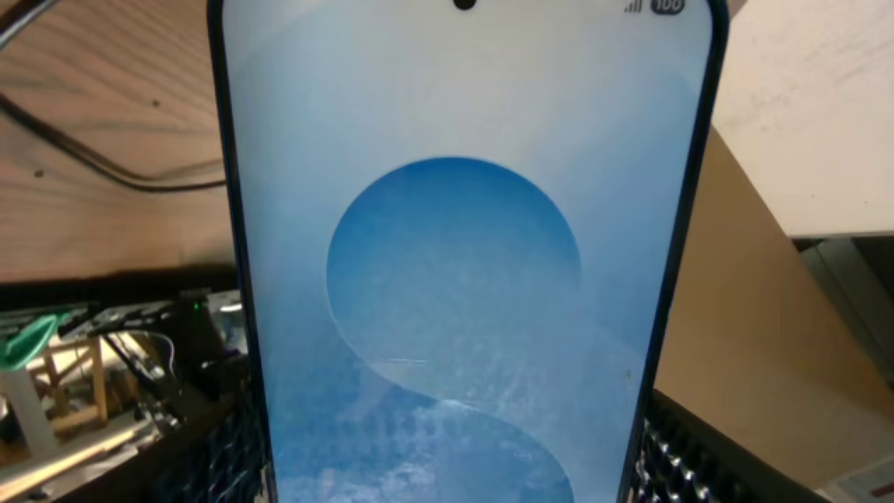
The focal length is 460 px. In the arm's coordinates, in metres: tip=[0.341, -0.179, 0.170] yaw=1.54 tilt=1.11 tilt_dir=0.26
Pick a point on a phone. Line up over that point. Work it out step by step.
Phone: at (467, 134)
Where the gripper would land: (446, 412)
Offset right in the image ≈ 0.028 m
Offset up in the image ≈ 0.029 m
Image right, in the arm's axes = (cos(yaw), sin(yaw)) = (cos(1.54), sin(1.54)) = (0.031, 1.000)
Image up, in the arm's axes = (-sin(yaw), cos(yaw)) = (-1.000, 0.031)
Move = offset right * image right + offset up * image up = 0.028 * (0.031, 1.000) + 0.029 * (-1.000, 0.031) = (-0.028, 0.029) m
Goal = tip + move = (0.341, -0.179) + (-0.028, 0.029) = (0.313, -0.150) m
Length of the move = sqrt((-0.028)^2 + 0.029^2) = 0.040 m
Lined up before moving (within 0.02 m)? 0.040 >= 0.02, so no
